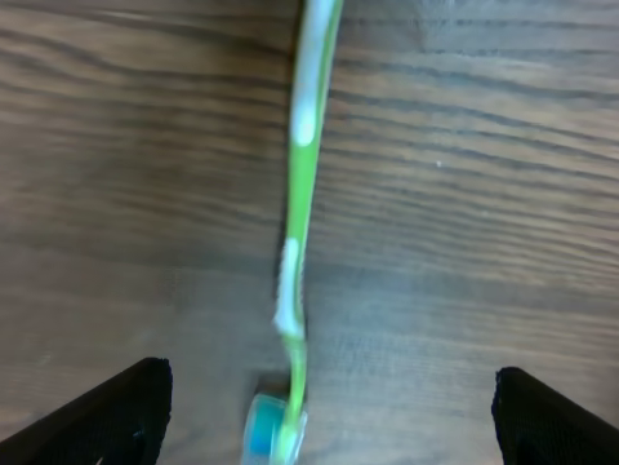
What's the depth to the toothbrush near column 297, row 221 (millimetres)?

139 millimetres.

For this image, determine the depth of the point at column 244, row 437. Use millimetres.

176 millimetres.

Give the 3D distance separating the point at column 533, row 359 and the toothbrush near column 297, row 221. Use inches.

4.2 inches.

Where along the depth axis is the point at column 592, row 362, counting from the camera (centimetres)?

15.7 centimetres.

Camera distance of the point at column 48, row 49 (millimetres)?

126 millimetres.

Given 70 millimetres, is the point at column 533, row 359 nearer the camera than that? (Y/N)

N.

